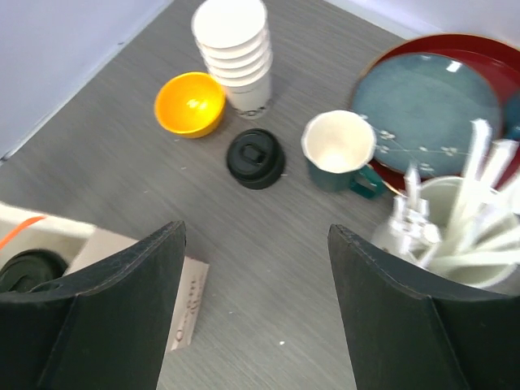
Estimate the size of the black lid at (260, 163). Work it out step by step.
Actual span: about 8.8 cm
Edges: (235, 138), (276, 179)
Apparent span = sqrt((276 - 235)^2 + (179 - 138)^2) = 58 px
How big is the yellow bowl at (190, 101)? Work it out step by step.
Actual span: about 11.5 cm
Edges: (154, 105), (224, 105)
Apparent span = 224 - 154 = 70 px
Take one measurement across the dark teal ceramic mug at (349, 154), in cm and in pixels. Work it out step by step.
Actual span: about 7.6 cm
Edges: (308, 163), (373, 150)
Apparent span = sqrt((373 - 308)^2 + (163 - 150)^2) = 66 px
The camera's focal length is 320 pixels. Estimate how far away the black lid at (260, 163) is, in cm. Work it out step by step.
Depth = focal length * actual span / apparent span = 320 * 8.8 / 58 = 48.6 cm
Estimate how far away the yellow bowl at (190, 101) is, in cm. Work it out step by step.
Depth = focal length * actual span / apparent span = 320 * 11.5 / 70 = 52.6 cm
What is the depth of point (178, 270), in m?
0.140
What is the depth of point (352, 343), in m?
0.114
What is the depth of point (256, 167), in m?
0.457
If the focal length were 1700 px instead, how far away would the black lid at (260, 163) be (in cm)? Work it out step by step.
Depth = focal length * actual span / apparent span = 1700 * 8.8 / 58 = 257.9 cm
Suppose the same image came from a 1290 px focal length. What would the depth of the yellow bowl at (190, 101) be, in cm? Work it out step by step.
Depth = focal length * actual span / apparent span = 1290 * 11.5 / 70 = 211.9 cm
